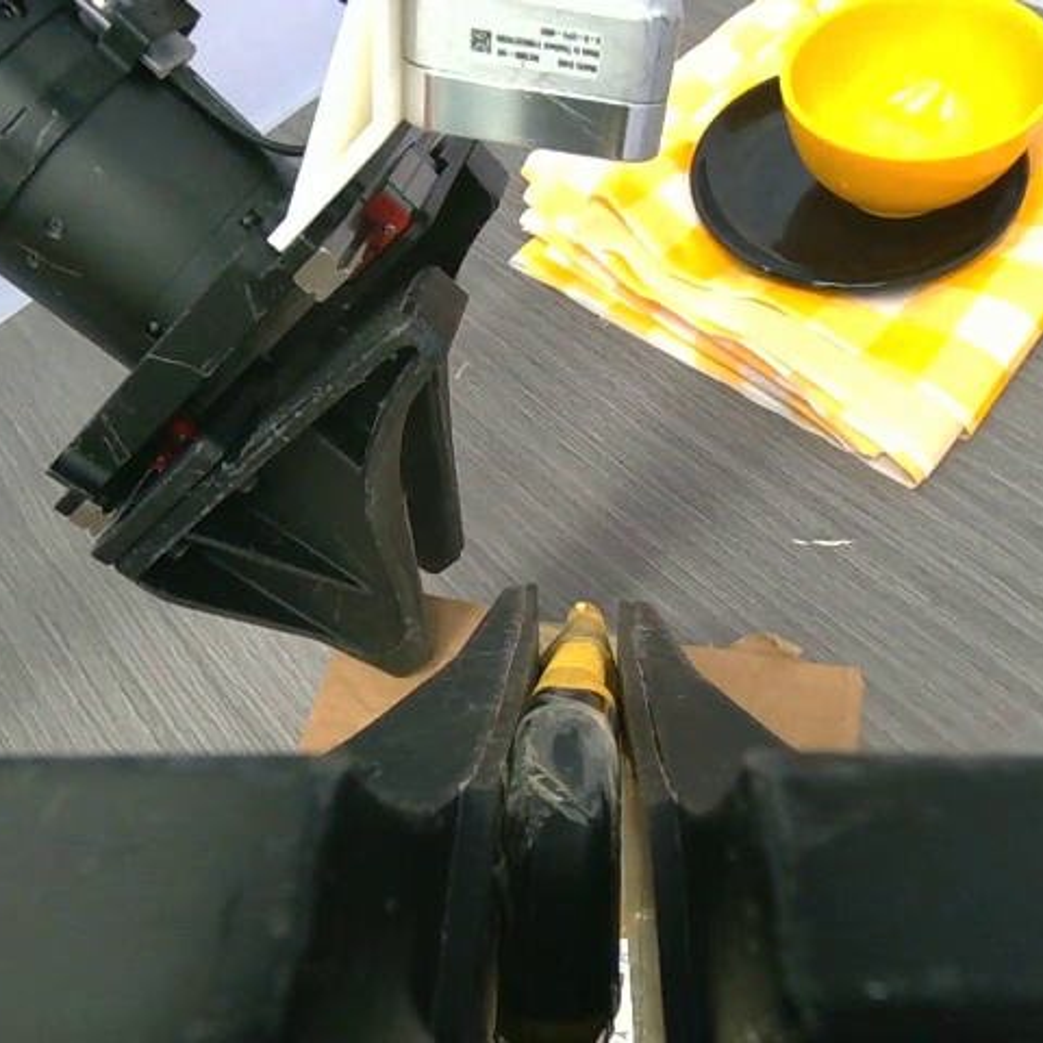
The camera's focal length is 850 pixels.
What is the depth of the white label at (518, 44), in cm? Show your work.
Actual size ≈ 2.0 cm
Opposite edges: (469, 37), (600, 56)
Size in pixels = √((600 - 469)² + (56 - 37)²) = 132 px
Distance from the camera = focal length · actual size / size in pixels = 850 · 2.0 / 132 = 12.9 cm
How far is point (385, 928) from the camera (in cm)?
4.9
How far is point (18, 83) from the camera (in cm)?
14.9
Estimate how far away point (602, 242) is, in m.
0.390
